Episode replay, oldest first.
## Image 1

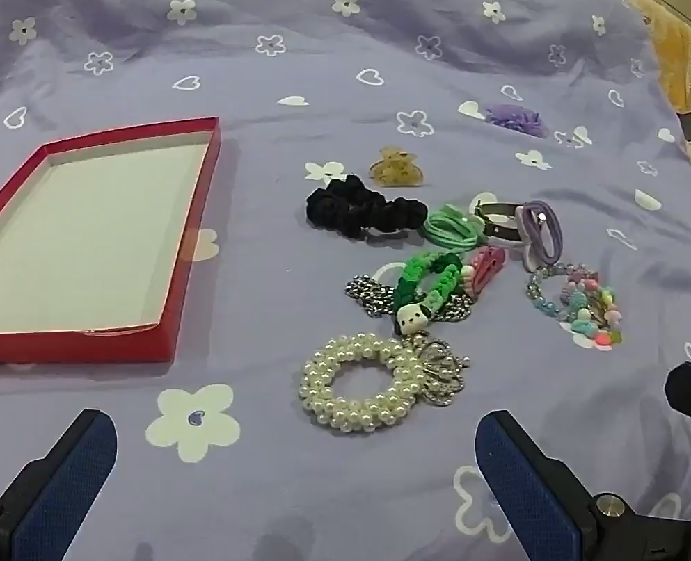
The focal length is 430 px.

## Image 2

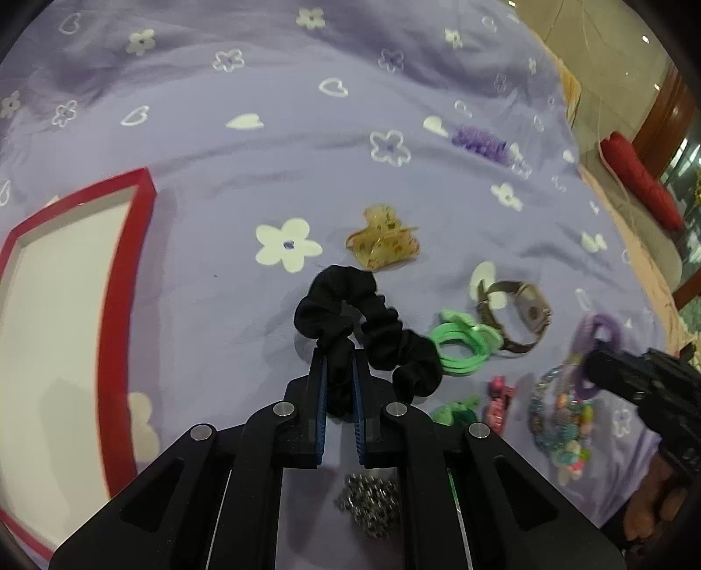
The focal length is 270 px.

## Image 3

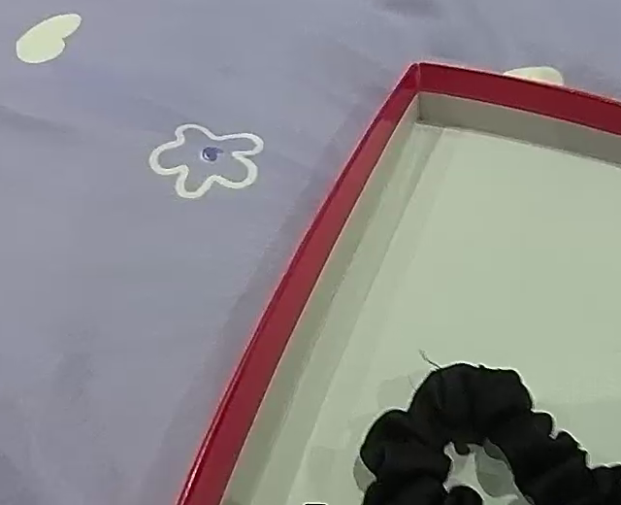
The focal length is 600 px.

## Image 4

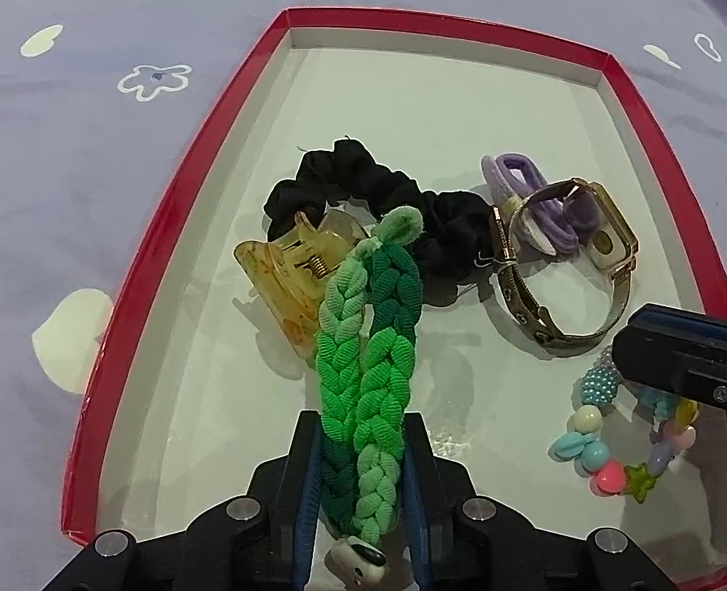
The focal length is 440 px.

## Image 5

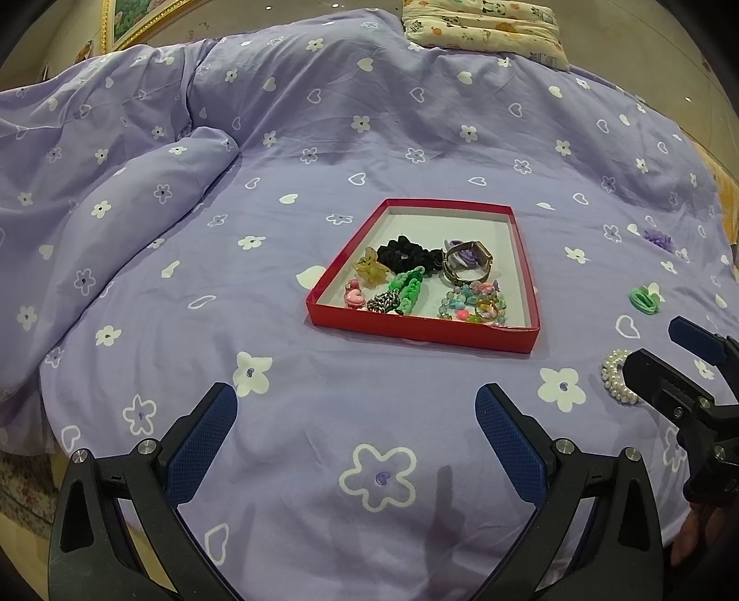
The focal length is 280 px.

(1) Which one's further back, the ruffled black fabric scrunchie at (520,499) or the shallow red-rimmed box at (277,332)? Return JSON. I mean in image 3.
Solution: {"estimate": "shallow red-rimmed box"}
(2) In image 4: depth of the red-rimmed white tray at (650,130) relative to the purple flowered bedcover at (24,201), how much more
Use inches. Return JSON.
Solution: {"estimate_in": 1.0}
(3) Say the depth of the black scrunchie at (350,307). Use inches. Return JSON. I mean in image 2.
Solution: {"estimate_in": 5.2}
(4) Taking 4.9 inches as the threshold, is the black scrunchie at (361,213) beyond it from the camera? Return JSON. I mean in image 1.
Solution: {"estimate": true}
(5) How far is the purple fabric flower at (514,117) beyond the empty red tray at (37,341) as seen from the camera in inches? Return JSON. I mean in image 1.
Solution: {"estimate_in": 11.3}
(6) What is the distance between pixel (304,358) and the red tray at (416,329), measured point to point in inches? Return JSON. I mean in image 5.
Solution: {"estimate_in": 3.8}
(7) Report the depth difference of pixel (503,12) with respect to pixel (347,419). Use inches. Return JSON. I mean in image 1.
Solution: {"estimate_in": 15.7}
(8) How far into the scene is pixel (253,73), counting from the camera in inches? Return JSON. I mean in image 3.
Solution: {"estimate_in": 9.9}
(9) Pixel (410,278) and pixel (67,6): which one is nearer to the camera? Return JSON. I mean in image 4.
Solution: {"estimate": "pixel (410,278)"}
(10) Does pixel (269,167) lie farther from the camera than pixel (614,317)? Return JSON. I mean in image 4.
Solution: {"estimate": true}
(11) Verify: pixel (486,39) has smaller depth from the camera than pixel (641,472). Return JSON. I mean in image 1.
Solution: {"estimate": false}
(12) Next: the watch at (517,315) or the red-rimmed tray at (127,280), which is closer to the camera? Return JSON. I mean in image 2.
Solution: {"estimate": "red-rimmed tray"}
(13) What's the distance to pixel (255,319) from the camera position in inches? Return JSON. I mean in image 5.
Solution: {"estimate_in": 10.9}
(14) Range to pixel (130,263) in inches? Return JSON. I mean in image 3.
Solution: {"estimate_in": 7.6}
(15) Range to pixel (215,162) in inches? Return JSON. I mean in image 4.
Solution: {"estimate_in": 6.8}
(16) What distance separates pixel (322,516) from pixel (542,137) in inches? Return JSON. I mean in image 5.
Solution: {"estimate_in": 30.2}
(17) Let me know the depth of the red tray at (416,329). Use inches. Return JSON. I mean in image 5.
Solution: {"estimate_in": 9.2}
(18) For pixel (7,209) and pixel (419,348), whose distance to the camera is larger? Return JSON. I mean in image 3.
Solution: {"estimate": "pixel (7,209)"}
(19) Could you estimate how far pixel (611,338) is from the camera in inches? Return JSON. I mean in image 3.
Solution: {"estimate_in": 6.7}
